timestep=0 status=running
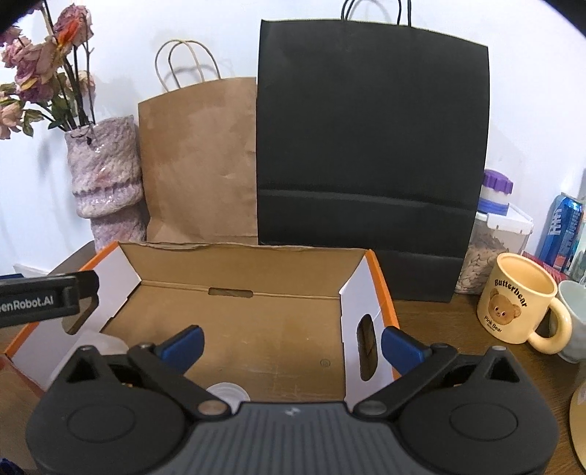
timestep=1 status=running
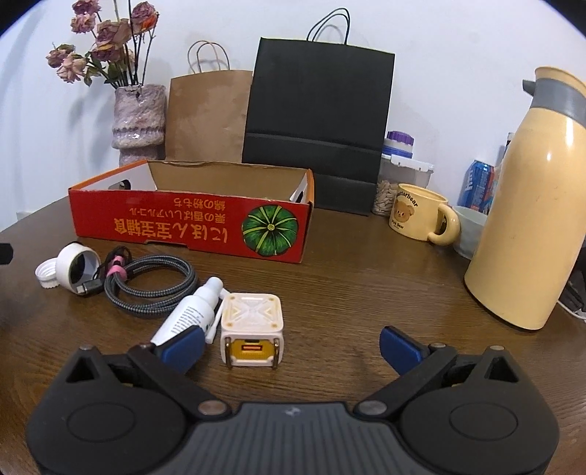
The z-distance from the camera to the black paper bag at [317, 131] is forty-five centimetres.
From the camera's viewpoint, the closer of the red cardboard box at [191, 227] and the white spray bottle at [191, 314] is the white spray bottle.
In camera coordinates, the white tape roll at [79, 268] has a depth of twenty-one centimetres.
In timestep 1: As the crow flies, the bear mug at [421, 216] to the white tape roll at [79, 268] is forty-eight centimetres.
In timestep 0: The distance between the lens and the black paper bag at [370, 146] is twenty-six centimetres.
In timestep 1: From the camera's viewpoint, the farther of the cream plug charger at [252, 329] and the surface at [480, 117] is the surface at [480, 117].
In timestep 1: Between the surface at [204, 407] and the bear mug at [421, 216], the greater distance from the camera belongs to the bear mug at [421, 216].
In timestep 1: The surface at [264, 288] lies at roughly twenty-six centimetres from the camera.
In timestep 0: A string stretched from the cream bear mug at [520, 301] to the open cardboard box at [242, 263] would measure thirty-three centimetres.
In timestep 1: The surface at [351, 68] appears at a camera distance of thirty-nine centimetres.
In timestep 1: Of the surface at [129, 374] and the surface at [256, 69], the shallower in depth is the surface at [129, 374].
